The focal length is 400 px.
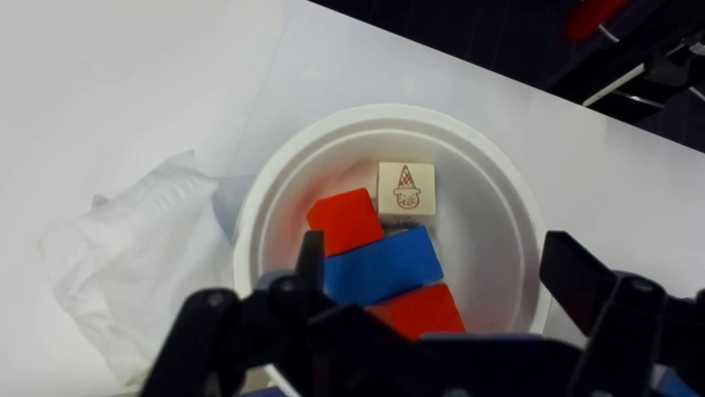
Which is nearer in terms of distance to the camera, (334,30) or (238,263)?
(238,263)

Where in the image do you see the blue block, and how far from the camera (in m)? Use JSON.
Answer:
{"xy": [385, 267], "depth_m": 0.211}

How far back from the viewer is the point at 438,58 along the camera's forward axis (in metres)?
0.286

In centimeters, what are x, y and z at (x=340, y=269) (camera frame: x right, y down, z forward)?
(-0.8, 3.6, 20.8)

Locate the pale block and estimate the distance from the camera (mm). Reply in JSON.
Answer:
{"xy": [407, 193], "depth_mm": 222}

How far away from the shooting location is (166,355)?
88 millimetres

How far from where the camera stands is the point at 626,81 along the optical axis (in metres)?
0.255

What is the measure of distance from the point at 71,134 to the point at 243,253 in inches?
5.65

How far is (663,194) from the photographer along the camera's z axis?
0.289m

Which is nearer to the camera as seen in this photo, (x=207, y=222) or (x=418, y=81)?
(x=207, y=222)

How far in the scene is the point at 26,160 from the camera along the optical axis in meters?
0.236

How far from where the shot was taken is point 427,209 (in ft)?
0.725

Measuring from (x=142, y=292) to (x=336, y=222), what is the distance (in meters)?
0.098

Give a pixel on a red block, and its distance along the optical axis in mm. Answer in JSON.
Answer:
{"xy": [347, 220], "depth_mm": 216}

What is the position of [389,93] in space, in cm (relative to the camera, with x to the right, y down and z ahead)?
(2.3, -7.2, 27.6)

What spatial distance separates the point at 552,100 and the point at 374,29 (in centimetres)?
13.8

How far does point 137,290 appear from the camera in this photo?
0.189 m

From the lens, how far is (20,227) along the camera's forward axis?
0.228 metres

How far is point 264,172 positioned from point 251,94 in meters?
0.088

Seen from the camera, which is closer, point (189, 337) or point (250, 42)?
point (189, 337)
